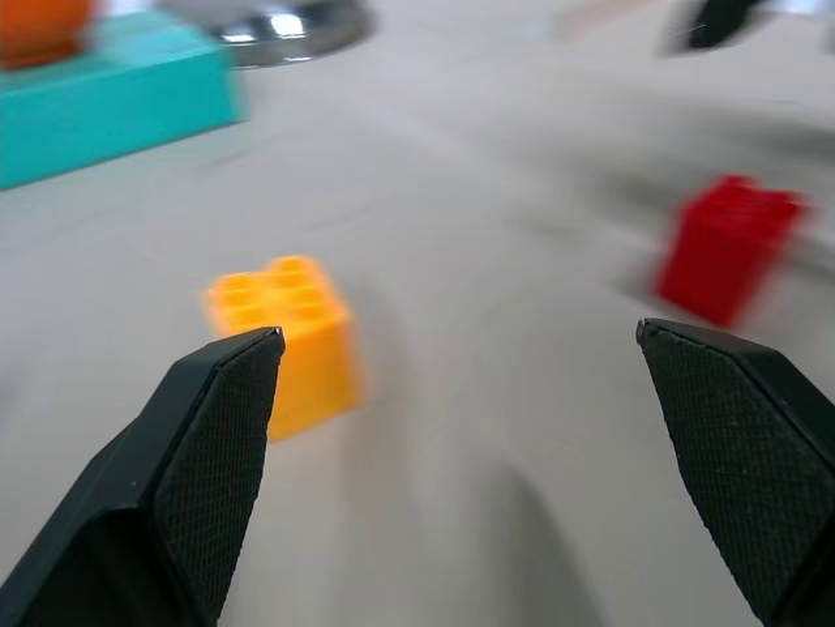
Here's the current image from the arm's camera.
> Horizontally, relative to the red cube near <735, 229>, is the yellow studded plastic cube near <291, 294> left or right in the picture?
left
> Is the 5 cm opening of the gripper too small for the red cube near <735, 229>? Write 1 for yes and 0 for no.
0
